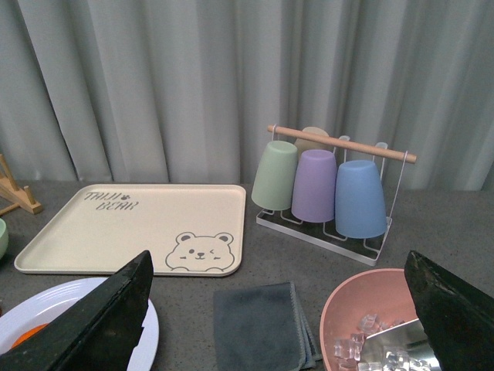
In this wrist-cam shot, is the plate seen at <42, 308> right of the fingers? No.
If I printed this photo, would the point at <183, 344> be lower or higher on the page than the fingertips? Lower.
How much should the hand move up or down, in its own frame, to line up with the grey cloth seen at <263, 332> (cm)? 28.8 cm down.
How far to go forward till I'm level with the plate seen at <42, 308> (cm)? 19.8 cm.
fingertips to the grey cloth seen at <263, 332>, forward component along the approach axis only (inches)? 6.8 in.
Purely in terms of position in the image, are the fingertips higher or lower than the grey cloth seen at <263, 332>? Higher.
